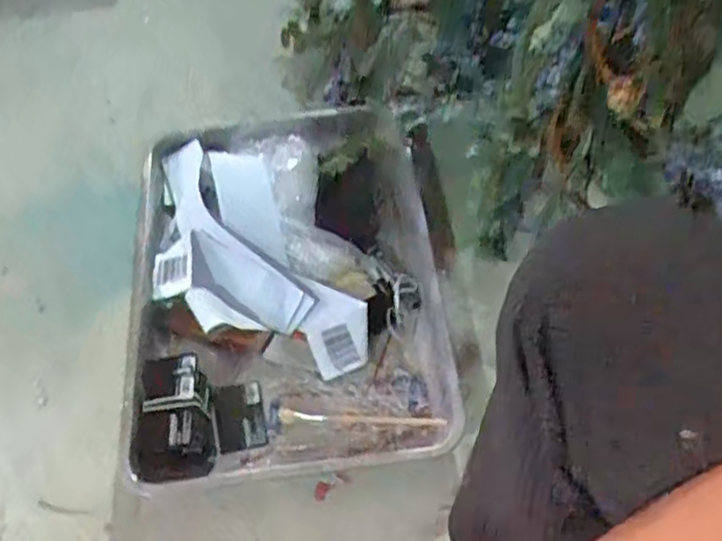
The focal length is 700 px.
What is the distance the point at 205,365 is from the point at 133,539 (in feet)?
0.65

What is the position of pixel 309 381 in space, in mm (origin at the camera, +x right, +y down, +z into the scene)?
(-56, 120, 754)

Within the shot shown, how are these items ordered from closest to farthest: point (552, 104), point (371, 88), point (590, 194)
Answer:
point (552, 104) < point (590, 194) < point (371, 88)

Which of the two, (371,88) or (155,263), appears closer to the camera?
(155,263)

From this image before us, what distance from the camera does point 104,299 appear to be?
0.82 meters

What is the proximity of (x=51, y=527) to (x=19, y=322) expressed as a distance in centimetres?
24.7

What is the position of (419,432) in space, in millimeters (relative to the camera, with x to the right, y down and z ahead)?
(59, 165, 708)

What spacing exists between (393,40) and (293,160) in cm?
21.1

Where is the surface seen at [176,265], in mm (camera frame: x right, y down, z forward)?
(-213, -6, 805)

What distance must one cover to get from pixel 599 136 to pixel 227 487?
502 mm

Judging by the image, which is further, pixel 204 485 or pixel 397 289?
pixel 397 289

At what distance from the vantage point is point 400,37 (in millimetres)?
914

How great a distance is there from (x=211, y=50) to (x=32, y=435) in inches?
23.66

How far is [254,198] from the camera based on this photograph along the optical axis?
0.82m

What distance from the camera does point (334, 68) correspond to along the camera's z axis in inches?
39.92

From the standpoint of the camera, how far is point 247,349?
772 millimetres

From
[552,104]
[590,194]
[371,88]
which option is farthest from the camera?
[371,88]

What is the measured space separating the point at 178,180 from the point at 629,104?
556 millimetres

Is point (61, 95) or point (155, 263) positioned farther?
point (61, 95)

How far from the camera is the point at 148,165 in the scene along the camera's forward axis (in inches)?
36.45

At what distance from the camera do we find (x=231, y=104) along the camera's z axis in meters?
1.09

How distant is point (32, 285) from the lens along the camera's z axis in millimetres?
879

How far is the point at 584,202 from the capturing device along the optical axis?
30.07 inches
